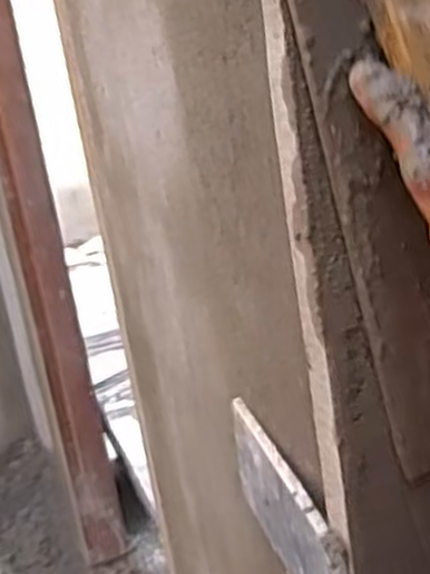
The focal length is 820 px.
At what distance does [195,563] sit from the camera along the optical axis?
1.015m

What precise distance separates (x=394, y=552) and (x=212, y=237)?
0.824 ft

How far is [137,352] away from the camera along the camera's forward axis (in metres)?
0.991

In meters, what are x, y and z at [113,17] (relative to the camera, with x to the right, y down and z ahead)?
(-0.089, -0.234, 0.700)

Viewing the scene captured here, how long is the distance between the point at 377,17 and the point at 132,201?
18.74 inches

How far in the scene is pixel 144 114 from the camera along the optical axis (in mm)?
703

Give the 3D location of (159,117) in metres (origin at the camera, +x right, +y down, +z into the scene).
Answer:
(-0.045, -0.139, 0.664)

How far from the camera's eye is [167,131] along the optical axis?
659 millimetres

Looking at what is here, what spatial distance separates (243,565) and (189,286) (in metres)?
0.286

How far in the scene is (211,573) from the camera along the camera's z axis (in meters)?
0.969

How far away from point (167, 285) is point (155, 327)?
0.332 ft

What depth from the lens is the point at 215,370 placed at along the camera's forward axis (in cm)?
71.9

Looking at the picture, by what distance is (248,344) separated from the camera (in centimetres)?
61.5

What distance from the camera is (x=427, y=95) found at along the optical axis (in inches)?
14.72

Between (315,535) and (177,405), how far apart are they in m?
0.369

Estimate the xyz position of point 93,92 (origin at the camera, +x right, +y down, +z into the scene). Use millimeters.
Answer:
(-125, -201, 841)

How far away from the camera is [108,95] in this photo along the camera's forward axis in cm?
79.6
